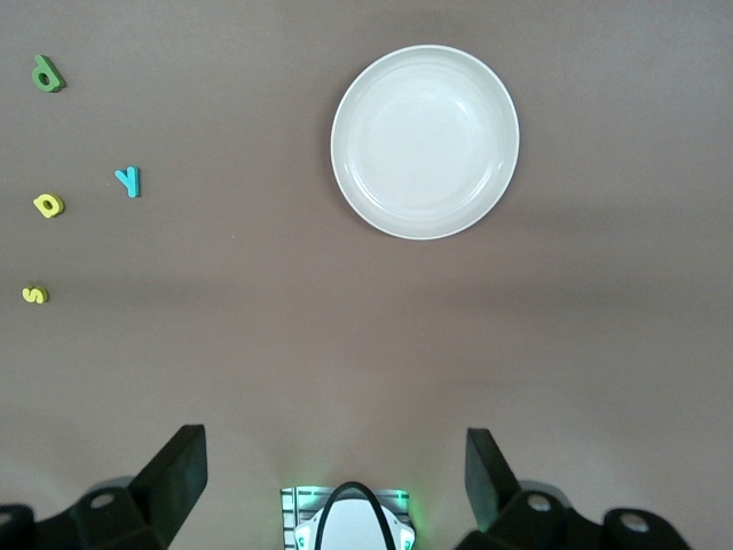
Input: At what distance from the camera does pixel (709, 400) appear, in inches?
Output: 23.8 in
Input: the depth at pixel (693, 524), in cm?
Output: 69.2 cm
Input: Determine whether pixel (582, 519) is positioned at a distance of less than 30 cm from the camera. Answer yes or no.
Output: yes
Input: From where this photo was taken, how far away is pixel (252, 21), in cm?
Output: 44.4 cm
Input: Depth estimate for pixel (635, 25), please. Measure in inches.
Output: 17.4 in
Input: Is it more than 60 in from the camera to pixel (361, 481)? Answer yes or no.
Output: no
